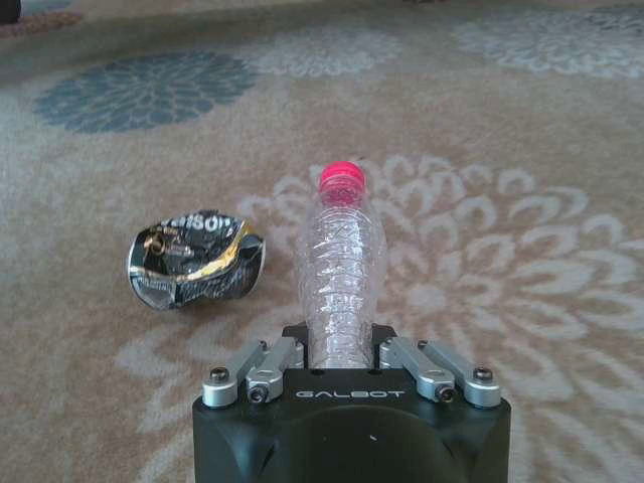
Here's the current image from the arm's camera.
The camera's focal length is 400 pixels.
[request] Of the surface at x=206, y=202 and the wad at x=193, y=260, which lies nearer to the camera?
[reply] It looks like the wad at x=193, y=260 is nearer.
[request] Of the surface at x=608, y=425 and the surface at x=240, y=124, which lies nearer to the camera?
[reply] It looks like the surface at x=608, y=425 is nearer.
[request] Of the surface at x=96, y=440 and the surface at x=505, y=294, which lies nearer to the camera?
[reply] It looks like the surface at x=96, y=440 is nearer.
[request] Depth reading at the surface at x=307, y=129?
[reply] It's roughly 531 millimeters from the lens.
[request] depth from camera for the surface at x=615, y=117
[reply] Somewhere near 516 millimeters.
[request] Could you work out the distance between the wad at x=193, y=260 and the surface at x=96, y=440?
[reply] Best guess: 130 millimeters.
